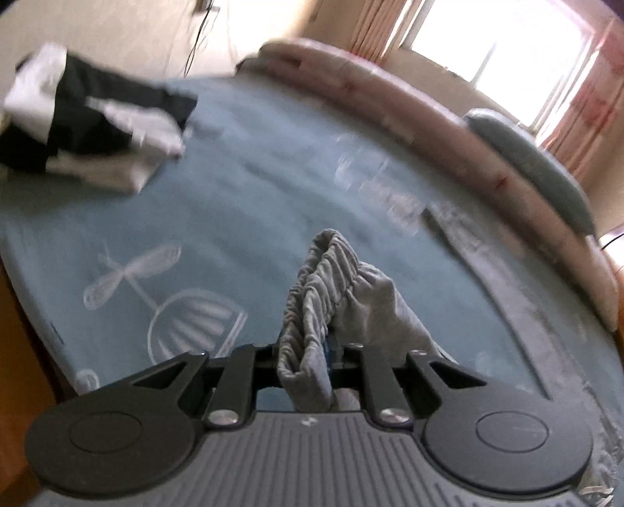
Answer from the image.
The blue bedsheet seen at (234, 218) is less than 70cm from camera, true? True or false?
true
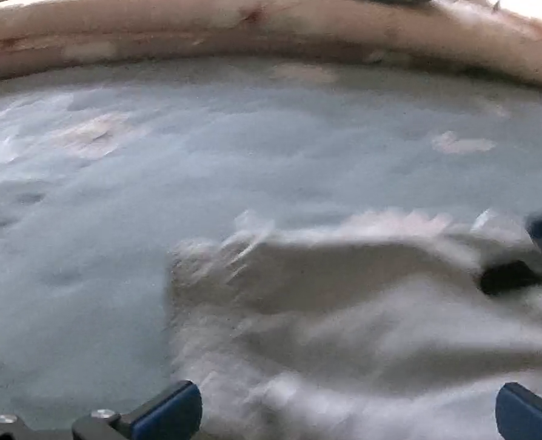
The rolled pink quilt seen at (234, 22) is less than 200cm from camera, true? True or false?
true
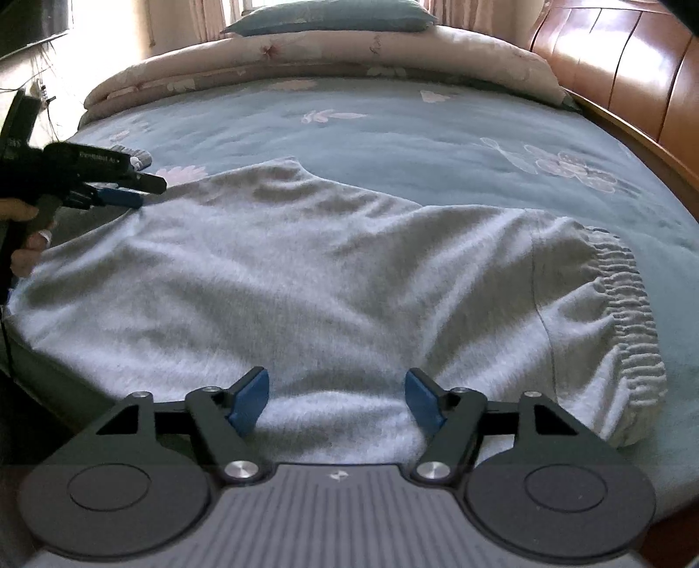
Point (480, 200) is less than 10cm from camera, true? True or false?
false
